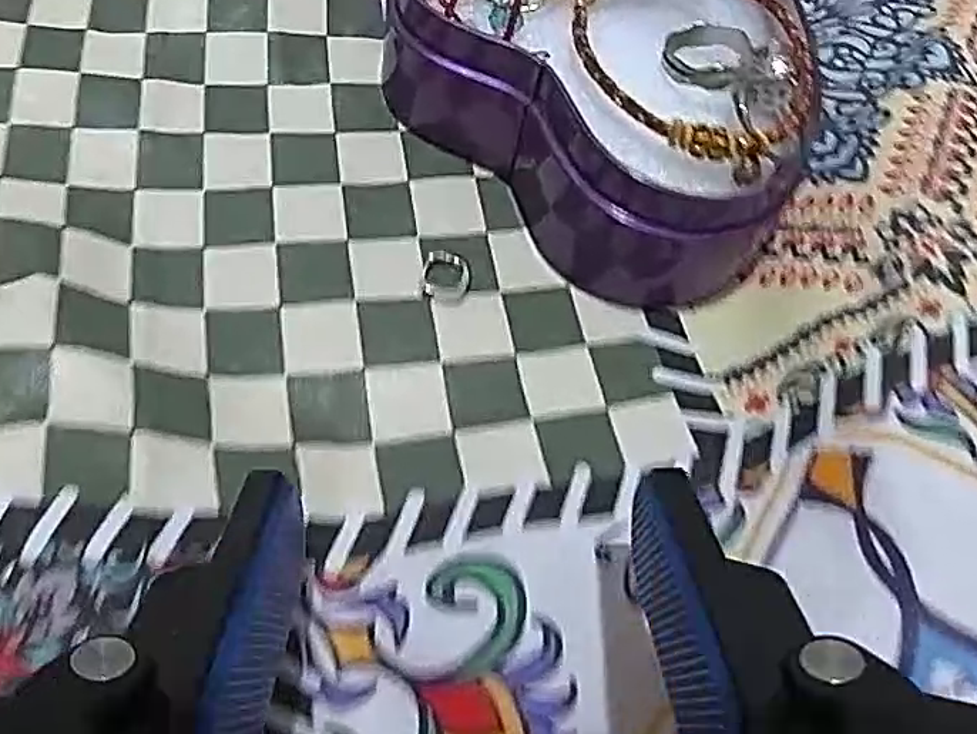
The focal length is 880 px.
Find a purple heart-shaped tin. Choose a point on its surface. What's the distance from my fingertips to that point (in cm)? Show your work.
Where the fingertips would meet: pixel (468, 502), depth ≈ 13.1 cm
Purple heart-shaped tin: pixel (470, 90), depth ≈ 18.1 cm
Ahead = object depth − fingertip depth = 18.1 − 13.1 = 5.0 cm
Right of the fingertips ≈ 0.0 cm
Down from the fingertips ≈ -7.3 cm
Straight-line distance = √(ahead² + right² + down²) = √(5.0² + 0.0² + (-7.3)²) = 8.8 cm
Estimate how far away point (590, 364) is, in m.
0.173
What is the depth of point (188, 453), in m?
0.143
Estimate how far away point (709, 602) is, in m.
0.090
